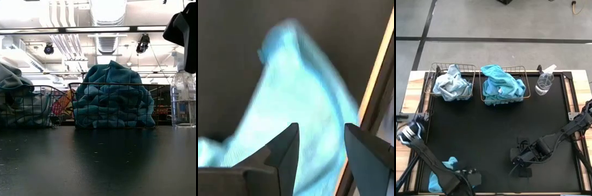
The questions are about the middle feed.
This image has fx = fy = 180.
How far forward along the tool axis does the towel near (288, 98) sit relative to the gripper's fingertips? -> Estimated 70 millimetres.
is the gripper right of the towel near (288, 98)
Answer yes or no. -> Yes
